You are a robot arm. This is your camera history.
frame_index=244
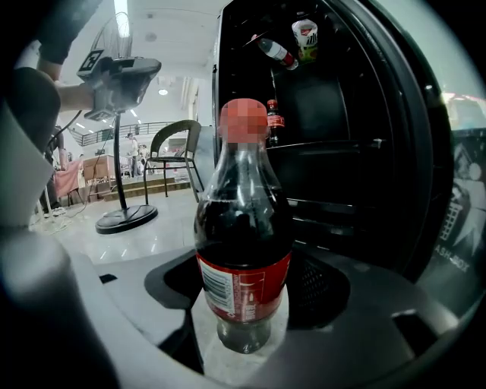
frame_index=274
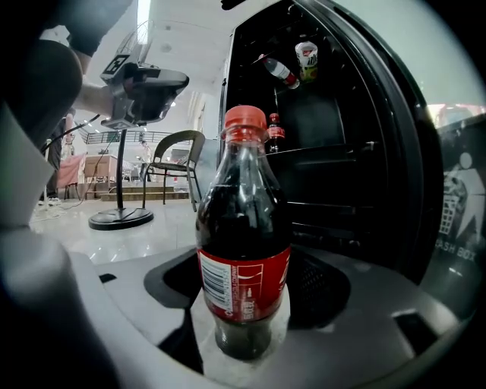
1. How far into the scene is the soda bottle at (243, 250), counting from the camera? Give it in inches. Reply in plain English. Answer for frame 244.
The soda bottle at (243, 250) lies at roughly 2.0 inches from the camera.
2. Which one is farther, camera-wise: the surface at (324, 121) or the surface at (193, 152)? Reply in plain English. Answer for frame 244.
Checking the surface at (324, 121) against the surface at (193, 152), the farther from the camera turns out to be the surface at (193, 152).
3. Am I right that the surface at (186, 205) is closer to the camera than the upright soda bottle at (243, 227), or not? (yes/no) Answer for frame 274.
No
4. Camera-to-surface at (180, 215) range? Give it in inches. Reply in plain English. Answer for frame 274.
From where the picture was taken, the surface at (180, 215) is about 29.6 inches away.
